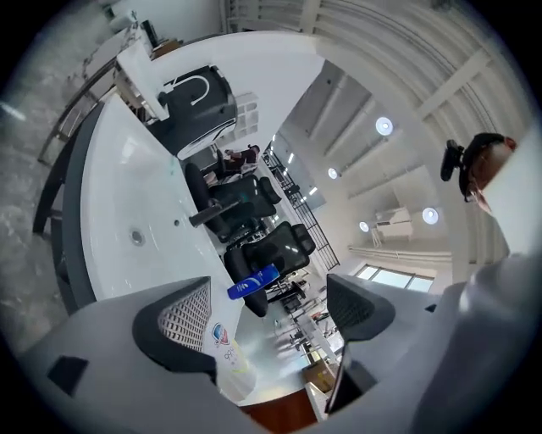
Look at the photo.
What distance separates the surface at (x=264, y=114) from the camera?
Answer: 2.78 m.
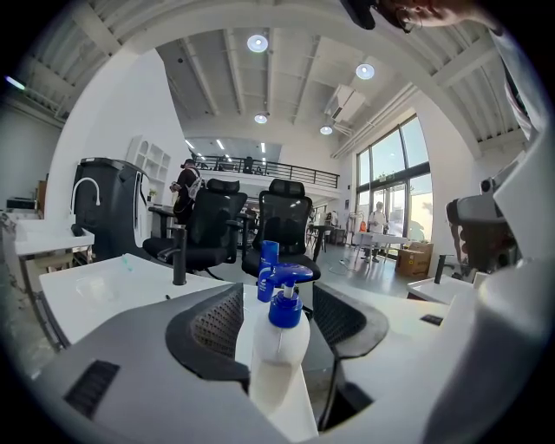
What distance separates the surface at (x=306, y=199) from the camera?
Answer: 1.30 m.
